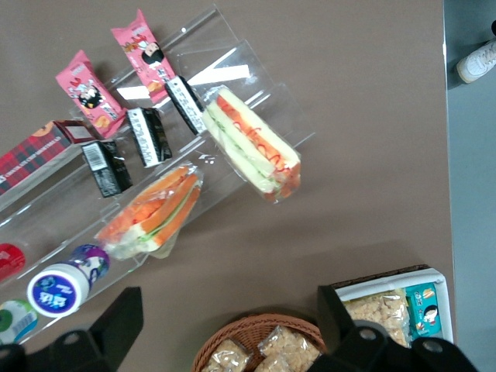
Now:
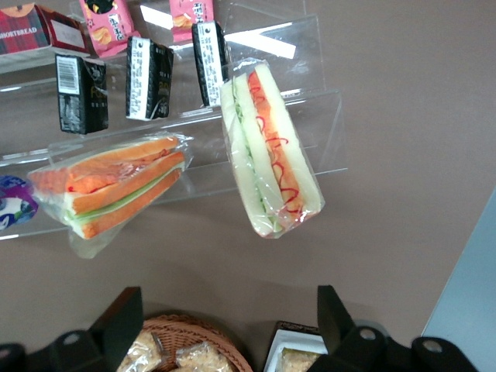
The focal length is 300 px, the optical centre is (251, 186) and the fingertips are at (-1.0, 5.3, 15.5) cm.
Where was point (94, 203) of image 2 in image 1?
[153, 223]
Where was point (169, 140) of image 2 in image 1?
[182, 168]
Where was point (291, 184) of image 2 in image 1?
[273, 152]
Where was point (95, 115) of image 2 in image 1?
[122, 177]
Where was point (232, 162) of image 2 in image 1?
[230, 158]
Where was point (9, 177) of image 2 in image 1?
[82, 246]
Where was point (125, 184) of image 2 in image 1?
[167, 206]
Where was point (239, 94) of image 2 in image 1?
[215, 114]
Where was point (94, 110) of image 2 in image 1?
[120, 173]
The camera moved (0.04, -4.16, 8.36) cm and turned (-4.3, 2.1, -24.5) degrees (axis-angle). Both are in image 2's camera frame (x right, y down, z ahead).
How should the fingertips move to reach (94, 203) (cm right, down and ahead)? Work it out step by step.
Match in image 1: (153, 223)
Lens distortion: small
Without the rotation = (153, 223) rotated by (4.3, -2.1, 24.5) degrees = (139, 155)
Parallax in y = 155 − 203 = -48 px
Pixels from centre = 155 − 186 = -31 px
Depth = (focal length × move down − pixels from centre × move ahead) / parallax = (300 × (-4.16) − (-31) × 8.36) / (-48) = (-1248 − (-259.16)) / (-48) = -988.84 / (-48) = 20.6 cm
Right of the camera = (x − centre x) × depth / focal length = (94 − 251) × 20.6 / 300 = -10.8 cm
Down from the camera = (y − centre y) × depth / focal length = (203 − 186) × 20.6 / 300 = 1.2 cm
Offset = (right, down, depth) − fingertips = (-10.8, 1.2, 20.6) − (-1.0, 5.3, 15.5) = (-9.8, -4.1, 5.1) cm
Between the fingers? no
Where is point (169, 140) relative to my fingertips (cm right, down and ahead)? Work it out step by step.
Match in image 1: (182, 168)
Lens distortion: small
Without the rotation = (182, 168) rotated by (4.3, -2.1, 24.5) degrees = (189, 116)
Parallax in y = 116 − 140 = -24 px
Pixels from centre = 116 − 186 = -70 px
Depth = (focal length × move down − pixels from centre × move ahead) / parallax = (300 × (-4.16) − (-70) × 8.36) / (-24) = (-1248 − (-585.2)) / (-24) = -662.8 / (-24) = 27.6 cm
Right of the camera = (x − centre x) × depth / focal length = (169 − 251) × 27.6 / 300 = -7.5 cm
Down from the camera = (y − centre y) × depth / focal length = (140 − 186) × 27.6 / 300 = -4.2 cm
Offset = (right, down, depth) − fingertips = (-7.5, -4.2, 27.6) − (-1.0, 5.3, 15.5) = (-6.5, -9.5, 12.1) cm
Between the fingers? no
